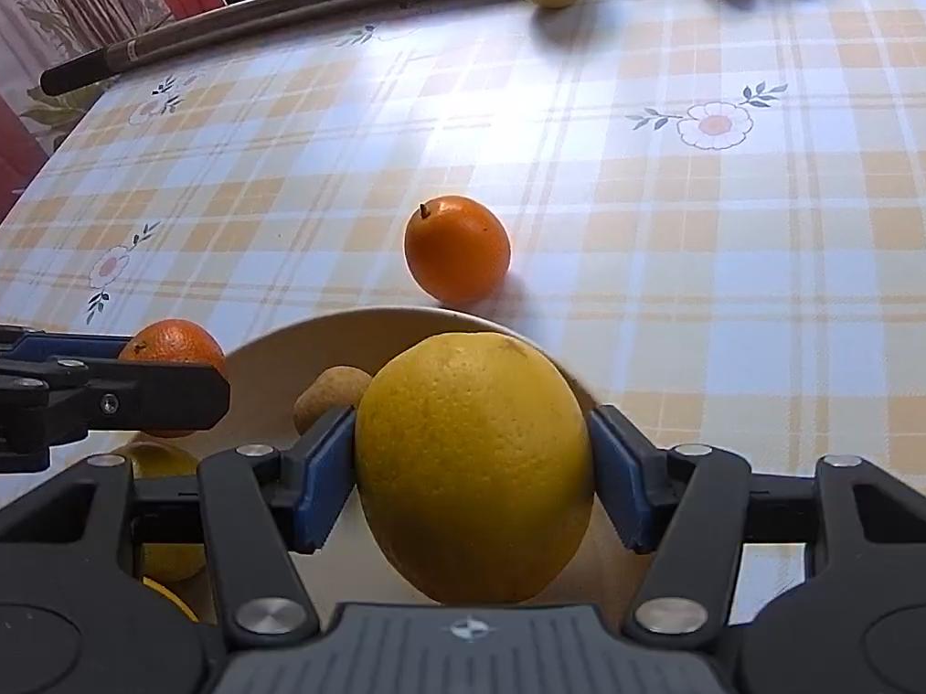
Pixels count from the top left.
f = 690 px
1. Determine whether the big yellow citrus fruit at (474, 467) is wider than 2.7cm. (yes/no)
yes
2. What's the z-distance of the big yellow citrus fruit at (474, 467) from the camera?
10.9cm
